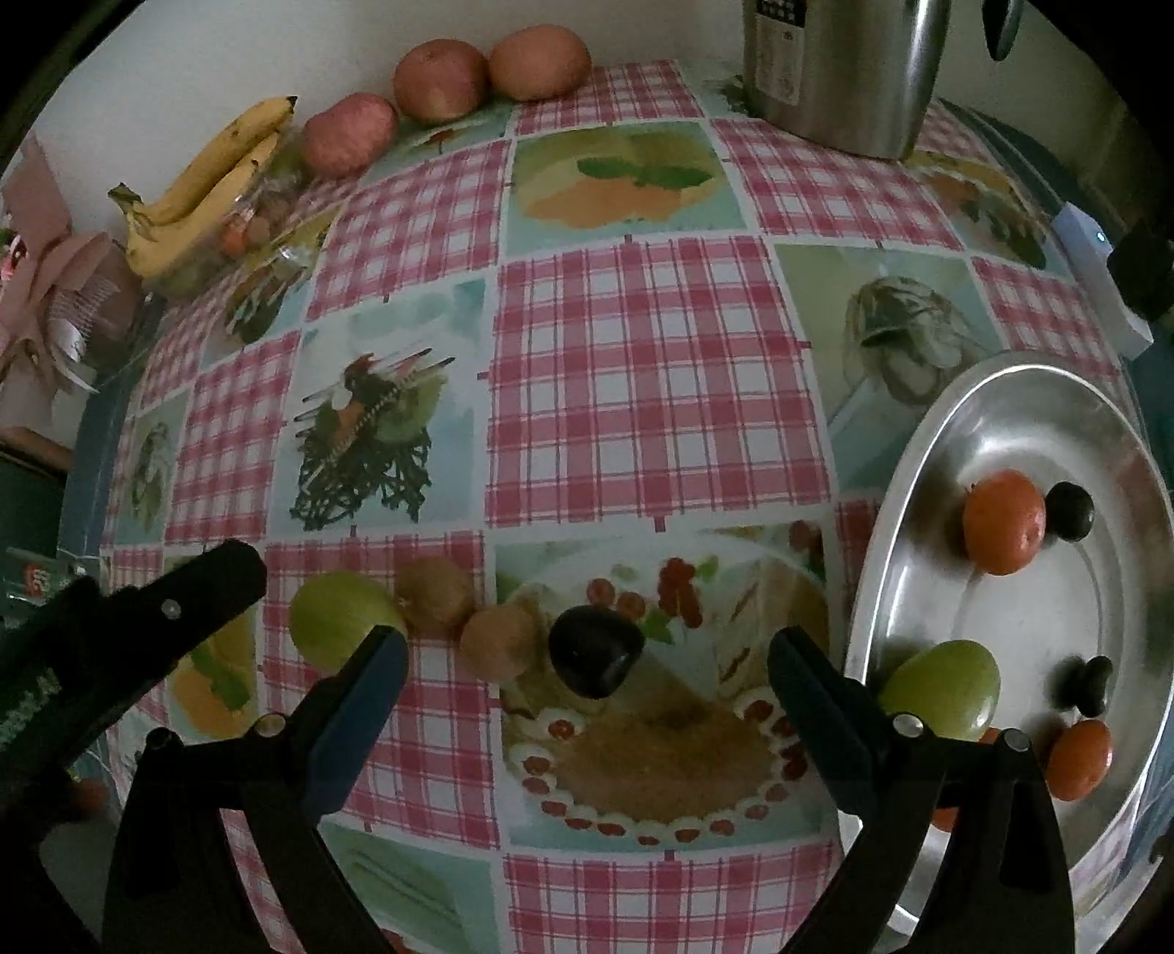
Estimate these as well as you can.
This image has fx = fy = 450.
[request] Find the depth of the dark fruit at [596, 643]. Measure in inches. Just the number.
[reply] 4.8
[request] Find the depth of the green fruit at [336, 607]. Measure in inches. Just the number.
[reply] 5.0
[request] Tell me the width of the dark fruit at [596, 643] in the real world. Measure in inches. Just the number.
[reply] 1.0
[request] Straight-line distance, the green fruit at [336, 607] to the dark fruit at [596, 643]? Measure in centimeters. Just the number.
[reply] 8.4
